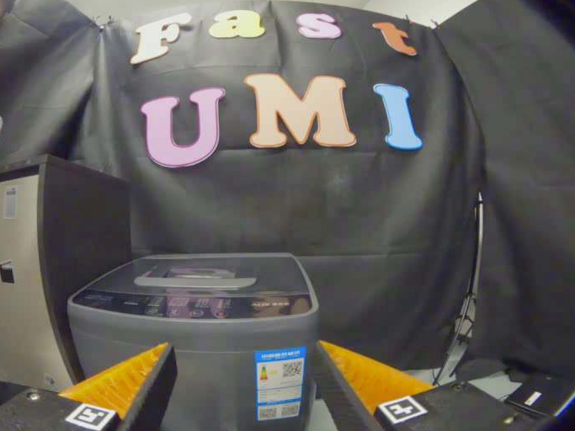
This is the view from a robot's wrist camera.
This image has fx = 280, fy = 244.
Camera-to-tall cabinet at <21, 275> range? (Unit: millimetres) Number only.
Answer:
242
camera to the grey top-loading washing machine at <198, 359> longer than camera to the spot at <375, 66>? Write 1 for yes and 0 for no.
Answer:
0
The spot at <67, 108> or the spot at <450, 374>: which one is nearer the camera?
Answer:
spot at <67, 108>
does the spot at <257, 327> exceed 600 millimetres in distance from the camera
Write 1 for yes and 0 for no.
Answer:
0
I want to know how far the spot at <193, 121> is from the camera. (Unit: millimetres) Number only.
Answer:
821
